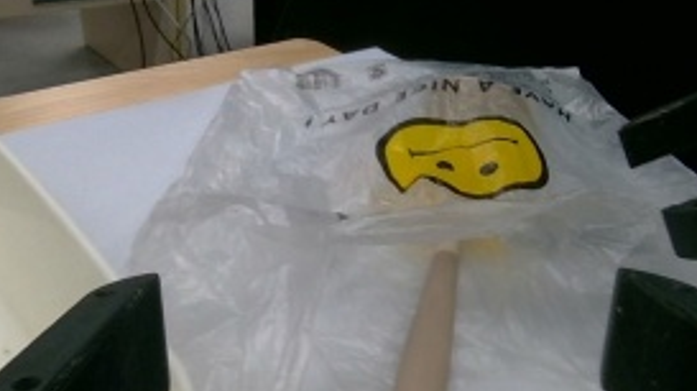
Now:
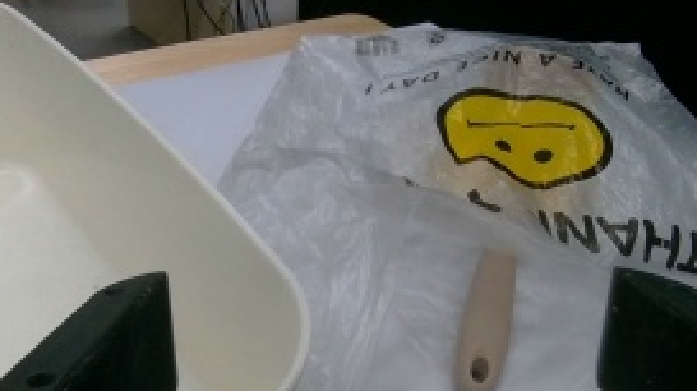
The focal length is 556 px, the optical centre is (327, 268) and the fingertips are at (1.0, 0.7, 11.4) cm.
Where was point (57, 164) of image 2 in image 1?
out of view
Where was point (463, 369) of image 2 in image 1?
out of view
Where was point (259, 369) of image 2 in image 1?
out of view
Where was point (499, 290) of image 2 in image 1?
[435, 332]
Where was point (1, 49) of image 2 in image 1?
out of view
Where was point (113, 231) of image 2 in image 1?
[22, 289]
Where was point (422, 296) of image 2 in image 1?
[357, 346]
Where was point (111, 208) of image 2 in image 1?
[16, 269]
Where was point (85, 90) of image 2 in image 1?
out of view
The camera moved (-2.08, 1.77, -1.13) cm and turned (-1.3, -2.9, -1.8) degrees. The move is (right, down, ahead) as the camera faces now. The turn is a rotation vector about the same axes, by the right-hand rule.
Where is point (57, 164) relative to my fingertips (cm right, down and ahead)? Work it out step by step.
Match in image 1: out of view, so can't triangulate
Depth by eye ≈ 27.6 cm
Right of the camera = (x − centre x) × depth / focal length = (57 − 327) × 27.6 / 556 = -13.4 cm
Down from the camera = (y − centre y) × depth / focal length = (164 − 268) × 27.6 / 556 = -5.2 cm
Offset = (right, down, depth) − fingertips = (-13.4, -5.2, 27.6) − (1.0, 0.7, 11.4) = (-14.4, -5.9, 16.2) cm
Would the fingertips close on that exact spot? no
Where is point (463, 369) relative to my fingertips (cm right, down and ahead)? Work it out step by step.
Match in image 1: out of view, so can't triangulate
Depth by eye ≈ 24.3 cm
Right of the camera = (x − centre x) × depth / focal length = (463 − 327) × 24.3 / 556 = 5.9 cm
Down from the camera = (y − centre y) × depth / focal length = (369 − 268) × 24.3 / 556 = 4.4 cm
Offset = (right, down, depth) − fingertips = (5.9, 4.4, 24.3) − (1.0, 0.7, 11.4) = (4.9, 3.7, 12.9) cm
Would the fingertips close on that exact spot? no
